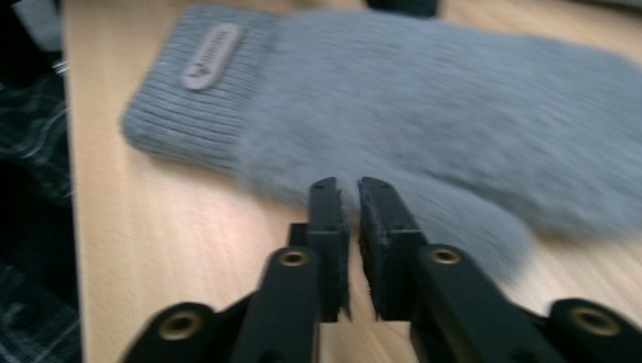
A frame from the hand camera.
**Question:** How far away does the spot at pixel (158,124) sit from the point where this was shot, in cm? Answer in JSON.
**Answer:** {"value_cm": 14.5}

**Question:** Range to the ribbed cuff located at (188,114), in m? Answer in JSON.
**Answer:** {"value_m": 0.146}

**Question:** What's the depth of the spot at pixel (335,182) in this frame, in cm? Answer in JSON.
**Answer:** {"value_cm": 10.3}

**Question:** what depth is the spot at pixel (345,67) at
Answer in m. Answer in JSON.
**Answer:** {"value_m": 0.146}

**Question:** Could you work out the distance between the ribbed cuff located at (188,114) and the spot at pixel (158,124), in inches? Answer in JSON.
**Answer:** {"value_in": 0.5}

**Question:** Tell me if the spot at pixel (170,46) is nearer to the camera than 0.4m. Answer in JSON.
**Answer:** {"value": true}

